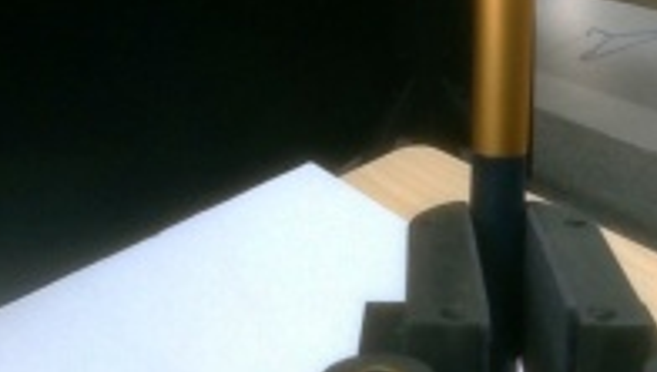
Query: the depth at point x=108, y=366? Use a full sentence.
Result: Point x=108, y=366 has a depth from the camera of 39.9 cm.
Query: Measure point x=611, y=212 to point x=152, y=253, straight line. Use a full sentence.
Result: A string stretched from point x=611, y=212 to point x=152, y=253 would measure 148.5 cm.
Query: Check whether the distance from the camera to point x=152, y=253 exceeds 120 cm.
Result: no
Query: Which is closest to the camera between point x=611, y=212 and point x=641, y=18? Use a full sentence.
Result: Weighing point x=611, y=212 against point x=641, y=18 for camera distance, the nearer is point x=611, y=212.
